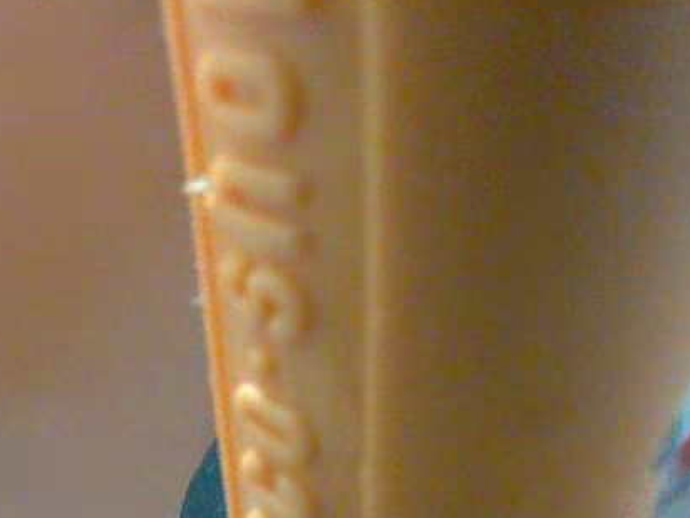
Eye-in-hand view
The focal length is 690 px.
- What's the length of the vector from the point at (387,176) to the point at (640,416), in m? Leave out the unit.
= 0.030
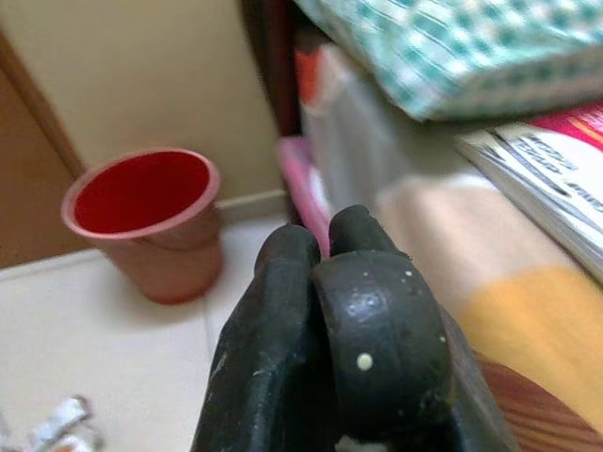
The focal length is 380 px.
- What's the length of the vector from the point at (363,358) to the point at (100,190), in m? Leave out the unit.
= 0.896
